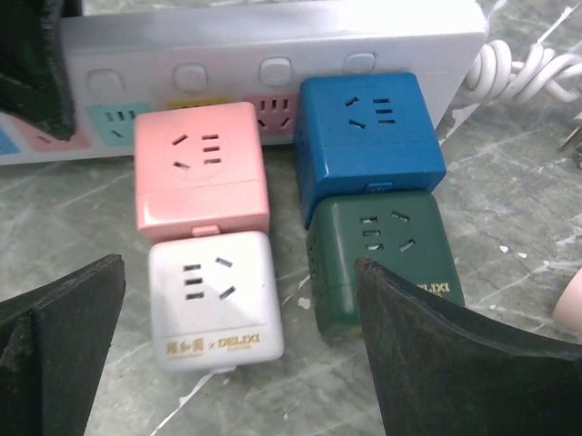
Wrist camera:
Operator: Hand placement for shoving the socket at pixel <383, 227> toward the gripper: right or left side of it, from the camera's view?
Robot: right
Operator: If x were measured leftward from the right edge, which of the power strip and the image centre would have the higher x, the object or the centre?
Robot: the object
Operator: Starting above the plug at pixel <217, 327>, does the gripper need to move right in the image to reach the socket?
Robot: yes
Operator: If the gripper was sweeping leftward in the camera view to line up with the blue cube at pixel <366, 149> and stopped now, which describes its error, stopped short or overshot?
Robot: overshot
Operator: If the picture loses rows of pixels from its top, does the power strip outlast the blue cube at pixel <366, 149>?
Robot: no
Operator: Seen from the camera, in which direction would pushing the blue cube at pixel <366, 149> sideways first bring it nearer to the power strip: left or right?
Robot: left
